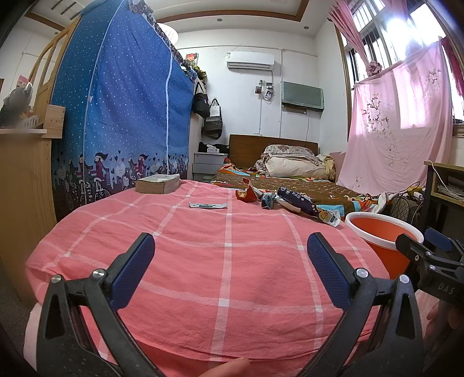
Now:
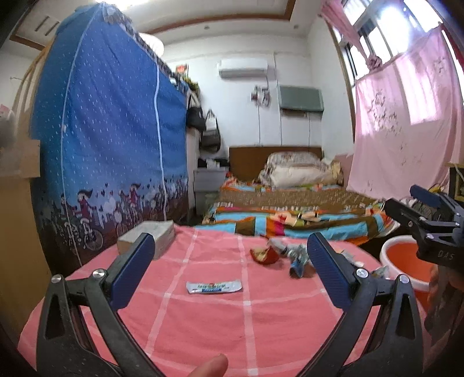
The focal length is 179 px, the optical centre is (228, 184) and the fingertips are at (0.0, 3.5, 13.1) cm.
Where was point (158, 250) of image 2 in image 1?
[167, 190]
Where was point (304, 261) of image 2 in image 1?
[273, 198]
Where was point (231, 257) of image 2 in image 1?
[222, 196]
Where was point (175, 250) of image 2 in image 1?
[180, 191]
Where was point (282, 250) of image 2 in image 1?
[259, 195]
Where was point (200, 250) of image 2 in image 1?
[199, 192]
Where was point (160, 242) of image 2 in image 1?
[169, 184]
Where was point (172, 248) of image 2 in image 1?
[178, 190]
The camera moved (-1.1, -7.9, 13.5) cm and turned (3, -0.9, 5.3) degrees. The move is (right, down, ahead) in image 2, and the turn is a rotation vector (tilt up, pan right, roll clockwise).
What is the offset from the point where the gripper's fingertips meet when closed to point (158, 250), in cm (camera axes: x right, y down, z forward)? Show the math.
In image 1: (167, 190)
Lens distortion: too large to triangulate
Depth by eye ≈ 30.7 cm
Right of the camera ≈ -13.4 cm
Down from the camera ≈ 12.6 cm
Offset = (right, down, depth) - fingertips = (-13.4, 12.6, 30.7) - (0.0, 3.5, 13.1) = (-13.4, 9.1, 17.6) cm
Would the fingertips close on that exact spot? no
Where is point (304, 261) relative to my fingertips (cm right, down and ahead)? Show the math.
In image 1: (273, 198)
Lens distortion: too large to triangulate
Depth by eye ≈ 23.8 cm
Right of the camera ≈ 11.6 cm
Down from the camera ≈ 11.7 cm
Offset = (right, down, depth) - fingertips = (11.6, 11.7, 23.8) - (0.0, 3.5, 13.1) = (11.6, 8.2, 10.7) cm
Would the fingertips close on that exact spot? no
